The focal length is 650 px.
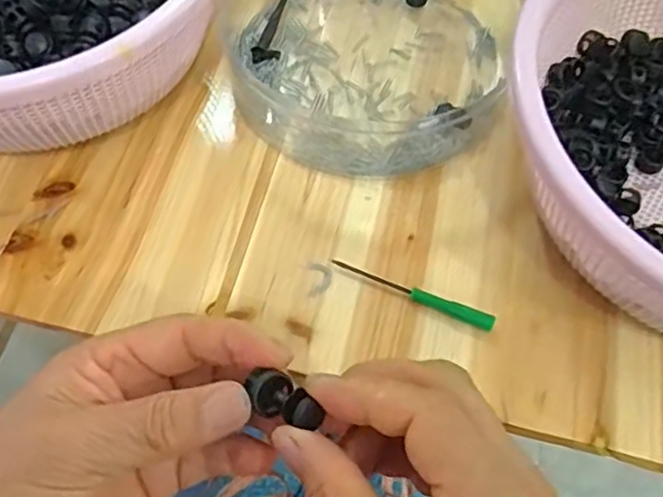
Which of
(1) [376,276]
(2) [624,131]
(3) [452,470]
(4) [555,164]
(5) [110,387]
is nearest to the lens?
(3) [452,470]

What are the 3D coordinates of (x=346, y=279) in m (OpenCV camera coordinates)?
(0.009, 0.019, 0.386)

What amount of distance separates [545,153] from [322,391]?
17.5 cm

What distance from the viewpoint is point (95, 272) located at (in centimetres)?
38.6

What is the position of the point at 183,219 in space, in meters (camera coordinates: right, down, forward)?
(-0.092, -0.018, 0.406)

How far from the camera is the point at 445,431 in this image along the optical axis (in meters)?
0.20

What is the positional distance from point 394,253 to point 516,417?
4.56 inches

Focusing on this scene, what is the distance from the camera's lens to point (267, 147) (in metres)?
0.43

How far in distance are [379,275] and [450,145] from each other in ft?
0.33

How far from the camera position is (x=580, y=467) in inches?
43.72

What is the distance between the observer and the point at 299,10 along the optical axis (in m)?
0.49

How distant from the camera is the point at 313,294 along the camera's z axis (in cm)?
38.1

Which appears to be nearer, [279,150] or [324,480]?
[324,480]

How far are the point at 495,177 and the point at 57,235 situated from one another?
0.911 feet

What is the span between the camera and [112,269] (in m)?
0.39

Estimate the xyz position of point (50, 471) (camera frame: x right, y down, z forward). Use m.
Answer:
(-0.093, 0.074, 0.216)

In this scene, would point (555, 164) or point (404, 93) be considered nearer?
point (555, 164)

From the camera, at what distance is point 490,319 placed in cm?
37.0

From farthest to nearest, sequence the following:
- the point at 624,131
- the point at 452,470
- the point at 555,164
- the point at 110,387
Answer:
the point at 624,131 > the point at 555,164 > the point at 110,387 > the point at 452,470

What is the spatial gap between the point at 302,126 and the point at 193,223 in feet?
0.33

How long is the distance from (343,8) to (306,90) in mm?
87

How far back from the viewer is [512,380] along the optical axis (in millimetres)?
358

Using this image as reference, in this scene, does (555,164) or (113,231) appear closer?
(555,164)
